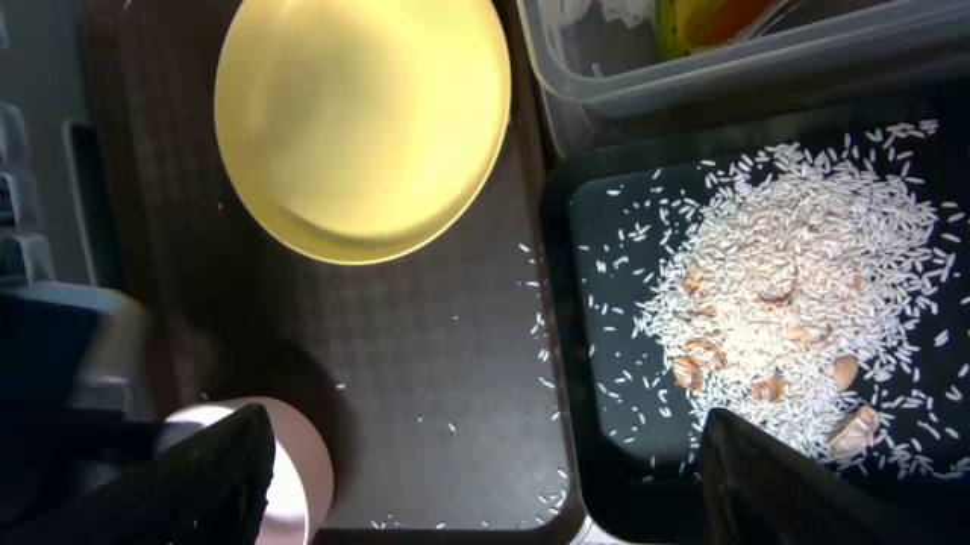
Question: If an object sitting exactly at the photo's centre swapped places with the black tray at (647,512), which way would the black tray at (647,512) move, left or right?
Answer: Left

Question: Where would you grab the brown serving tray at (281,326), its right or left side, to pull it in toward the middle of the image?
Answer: Right

